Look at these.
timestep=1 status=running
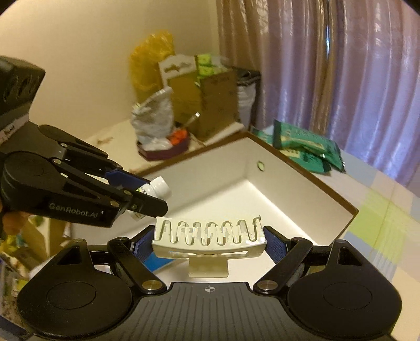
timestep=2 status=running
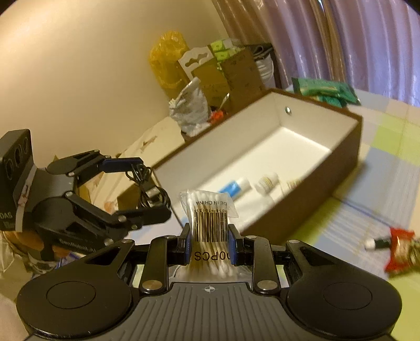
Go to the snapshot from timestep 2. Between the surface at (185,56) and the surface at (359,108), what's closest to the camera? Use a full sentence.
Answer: Of the surface at (185,56) and the surface at (359,108), the lower depth value goes to the surface at (359,108).
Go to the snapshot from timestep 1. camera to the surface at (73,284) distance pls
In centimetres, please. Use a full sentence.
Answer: The distance from the camera to the surface at (73,284) is 4.6cm.
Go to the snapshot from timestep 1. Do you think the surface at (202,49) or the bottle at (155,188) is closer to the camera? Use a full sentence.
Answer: In the comparison between the surface at (202,49) and the bottle at (155,188), the closer to the camera is the bottle at (155,188).
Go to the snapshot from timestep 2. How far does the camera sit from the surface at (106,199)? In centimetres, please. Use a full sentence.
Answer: By my estimate, the surface at (106,199) is 119.2cm from the camera.
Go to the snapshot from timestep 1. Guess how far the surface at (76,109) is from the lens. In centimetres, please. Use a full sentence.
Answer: The surface at (76,109) sits 118.0cm from the camera.
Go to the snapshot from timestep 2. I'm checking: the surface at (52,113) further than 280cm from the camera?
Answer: Nope
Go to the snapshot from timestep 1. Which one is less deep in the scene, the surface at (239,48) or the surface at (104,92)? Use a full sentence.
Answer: Of the surface at (239,48) and the surface at (104,92), the shallower in depth is the surface at (104,92).
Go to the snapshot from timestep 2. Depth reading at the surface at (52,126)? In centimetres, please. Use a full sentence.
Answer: The distance from the camera to the surface at (52,126) comes out to 116.0cm.
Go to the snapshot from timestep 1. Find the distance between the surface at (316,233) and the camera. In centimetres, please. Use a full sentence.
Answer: Looking through the camera, the surface at (316,233) is about 28.5cm away.
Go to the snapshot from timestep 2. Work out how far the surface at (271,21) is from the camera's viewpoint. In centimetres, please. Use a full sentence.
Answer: The photo places the surface at (271,21) at a depth of 114.0cm.
